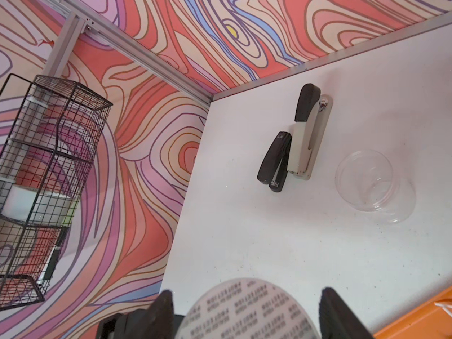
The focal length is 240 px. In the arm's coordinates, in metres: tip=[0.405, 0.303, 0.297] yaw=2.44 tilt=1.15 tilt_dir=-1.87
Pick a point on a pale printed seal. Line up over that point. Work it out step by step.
Pale printed seal: pixel (244, 330)
Where the gripper would land: (250, 302)
Error right in the image ~ 0.009 m, after correcting for the viewing angle (in raw pixels, the point is left of the landing spot)
Error up in the image ~ -0.008 m
Image right, in the arm's axes = (cos(yaw), sin(yaw)) = (cos(2.44), sin(2.44)) = (-0.764, 0.645)
Image up, in the arm's axes = (-sin(yaw), cos(yaw)) = (-0.645, -0.764)
Move = error right * image right + error up * image up = 0.009 * (-0.764, 0.645) + (-0.008) * (-0.645, -0.764) = (-0.002, 0.012) m
Target = tip + move = (0.405, 0.303) + (-0.002, 0.012) = (0.403, 0.315) m
Length of the move = sqrt((-0.002)**2 + 0.012**2) = 0.012 m
Already lined up (within 0.02 m)? 0.012 < 0.02, so yes
